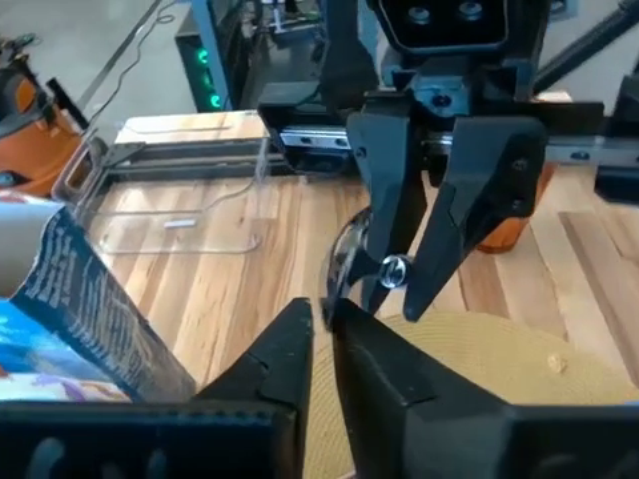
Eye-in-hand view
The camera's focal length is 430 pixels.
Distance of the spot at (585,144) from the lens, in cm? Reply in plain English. Along the camera's viewing axis, the spot at (585,144) is 17 centimeters out.
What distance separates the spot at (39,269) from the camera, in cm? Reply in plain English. The spot at (39,269) is at a depth of 21 centimeters.
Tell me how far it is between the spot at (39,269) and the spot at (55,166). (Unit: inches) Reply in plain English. The segment joining the spot at (39,269) and the spot at (55,166) has a length of 82 inches.
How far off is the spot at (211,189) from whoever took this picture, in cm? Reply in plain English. Looking through the camera, the spot at (211,189) is about 65 centimeters away.
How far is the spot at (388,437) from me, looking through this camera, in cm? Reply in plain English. From the viewpoint of this photo, the spot at (388,437) is 7 centimeters away.
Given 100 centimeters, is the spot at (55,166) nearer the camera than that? No.
